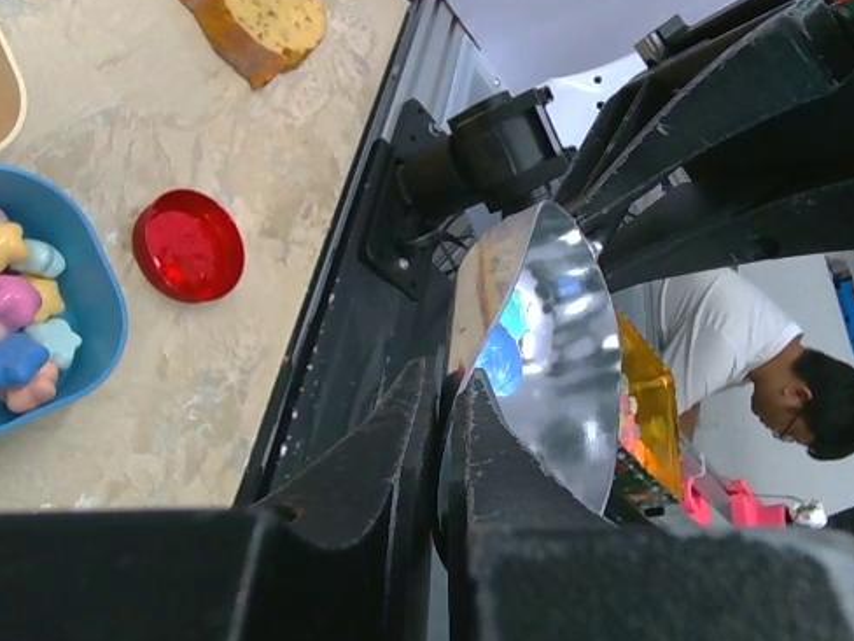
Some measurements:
Someone directly in front of the camera, looking back at it, wants to face the red lid. Should they turn left or right? right
To group a napkin with the red lid, which side of the photo, left or right, should it be placed on? left
Suppose two grippers wait at opposite side edges of the image. Which one, left or right, has the shorter reach to the blue oblong plastic tray @ x=32, y=202? left
